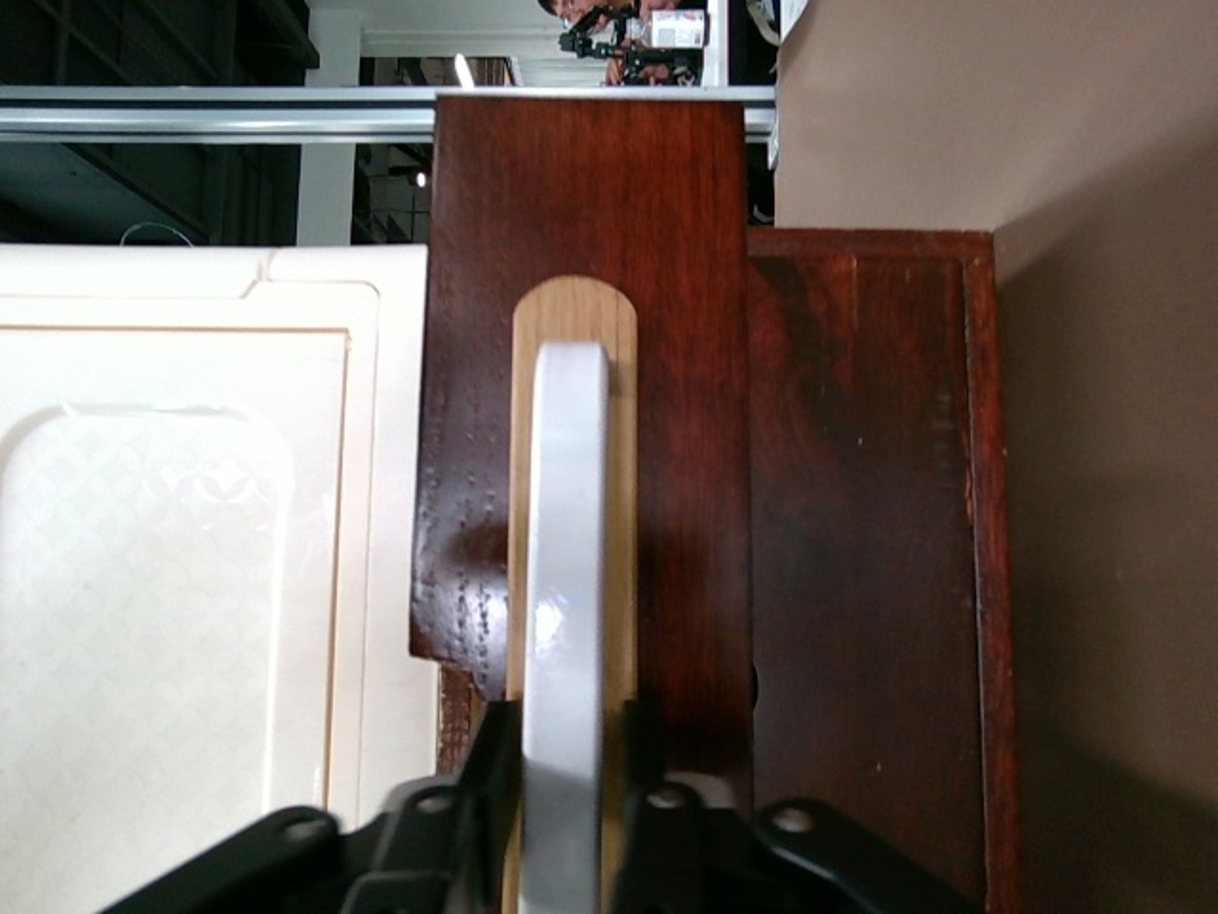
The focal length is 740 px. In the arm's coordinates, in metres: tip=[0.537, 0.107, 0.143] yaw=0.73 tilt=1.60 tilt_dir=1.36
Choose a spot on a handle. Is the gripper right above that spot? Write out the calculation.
Handle: pixel (566, 627)
Where the gripper would land: (560, 704)
Gap right in the image ~ -0.001 m
Gap up in the image ~ -0.033 m (measured parallel to the ground, though from here the point appears above the landing spot)
Image right, in the arm's axes = (cos(yaw), sin(yaw)) = (cos(0.73), sin(0.73)) = (0.745, 0.667)
Image up, in the arm's axes = (-sin(yaw), cos(yaw)) = (-0.667, 0.745)
Move = gap right * image right + gap up * image up = -0.001 * (0.745, 0.667) + (-0.033) * (-0.667, 0.745) = (0.021, -0.025) m
Target = tip + move = (0.537, 0.107) + (0.021, -0.025) = (0.558, 0.082) m
Length of the move = sqrt(0.021**2 + (-0.025)**2) = 0.033 m
Lined up (within 0.02 m)? 0.033 >= 0.02, so no
